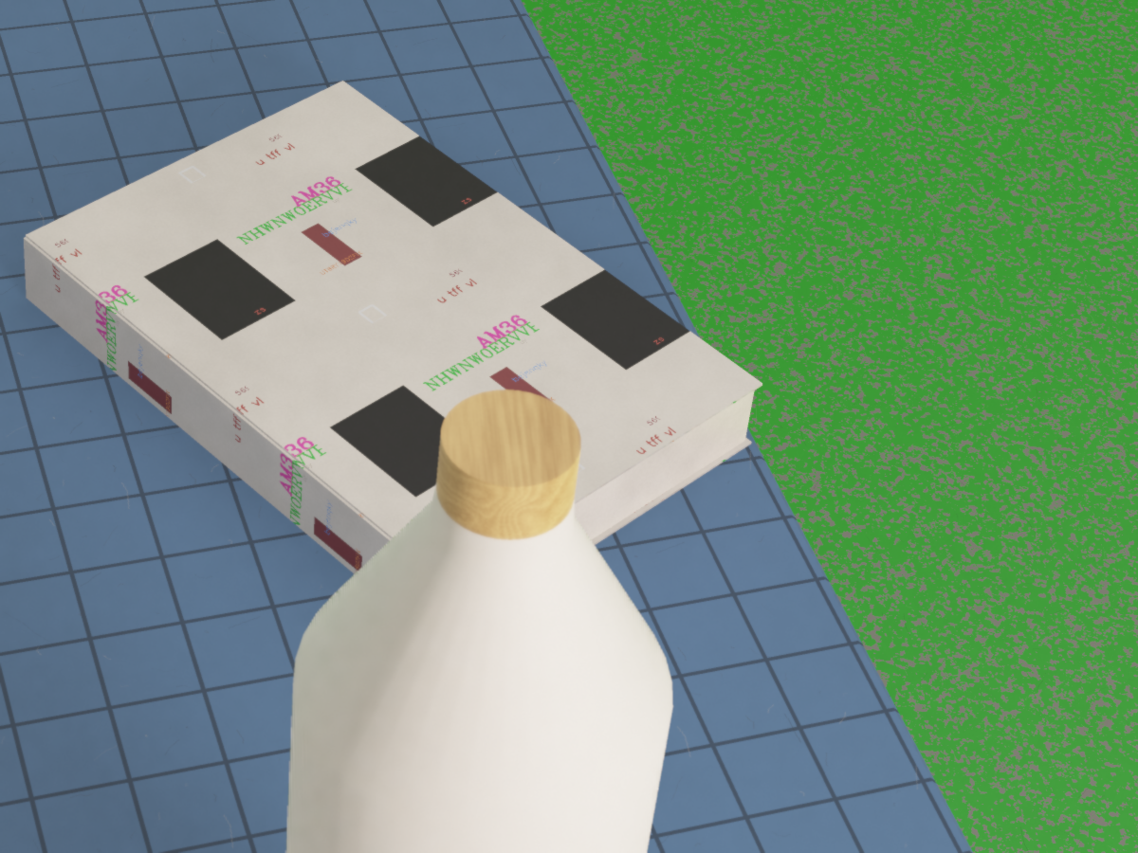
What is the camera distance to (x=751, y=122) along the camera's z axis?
104.27 inches

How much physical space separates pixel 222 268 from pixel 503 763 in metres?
0.476

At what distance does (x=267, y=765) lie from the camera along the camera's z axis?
0.941 m

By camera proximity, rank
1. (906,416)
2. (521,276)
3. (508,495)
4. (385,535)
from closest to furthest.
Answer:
(508,495), (385,535), (521,276), (906,416)

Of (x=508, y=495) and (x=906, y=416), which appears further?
(x=906, y=416)

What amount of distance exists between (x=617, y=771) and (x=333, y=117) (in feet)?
1.807

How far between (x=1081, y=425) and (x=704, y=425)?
1.396 m

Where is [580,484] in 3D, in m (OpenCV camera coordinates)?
(0.004, 0.020, 1.006)

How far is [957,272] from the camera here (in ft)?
8.261

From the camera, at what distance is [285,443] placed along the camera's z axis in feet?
3.306

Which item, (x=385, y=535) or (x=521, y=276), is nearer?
(x=385, y=535)

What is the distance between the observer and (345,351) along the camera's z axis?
3.430ft

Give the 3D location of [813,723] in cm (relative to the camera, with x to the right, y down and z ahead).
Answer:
(8.3, 10.1, 97.6)

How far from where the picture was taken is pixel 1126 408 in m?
2.407

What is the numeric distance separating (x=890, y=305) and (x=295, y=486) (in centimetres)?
151.8

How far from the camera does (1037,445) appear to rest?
236.4cm

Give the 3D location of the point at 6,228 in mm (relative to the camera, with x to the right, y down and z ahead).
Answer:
(-220, -77, 1124)

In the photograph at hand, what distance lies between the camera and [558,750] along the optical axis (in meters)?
0.633

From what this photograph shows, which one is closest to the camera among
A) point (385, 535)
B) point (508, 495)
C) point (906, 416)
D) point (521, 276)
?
point (508, 495)

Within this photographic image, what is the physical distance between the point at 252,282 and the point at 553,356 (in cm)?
11.6

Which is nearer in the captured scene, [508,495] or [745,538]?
[508,495]

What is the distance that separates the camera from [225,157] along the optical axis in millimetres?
1120
